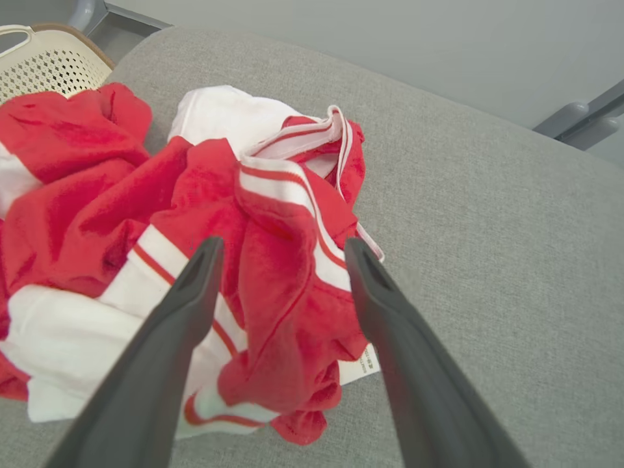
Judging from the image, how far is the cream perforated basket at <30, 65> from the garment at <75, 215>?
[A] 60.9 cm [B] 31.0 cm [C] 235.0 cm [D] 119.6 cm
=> A
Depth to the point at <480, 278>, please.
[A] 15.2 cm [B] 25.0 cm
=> B
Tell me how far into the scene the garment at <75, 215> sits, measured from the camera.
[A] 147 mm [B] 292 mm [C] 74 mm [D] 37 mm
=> A
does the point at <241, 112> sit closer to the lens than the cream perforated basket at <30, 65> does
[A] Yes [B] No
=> A
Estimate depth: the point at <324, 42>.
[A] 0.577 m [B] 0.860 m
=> A
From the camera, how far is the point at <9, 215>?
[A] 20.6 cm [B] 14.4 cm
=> B
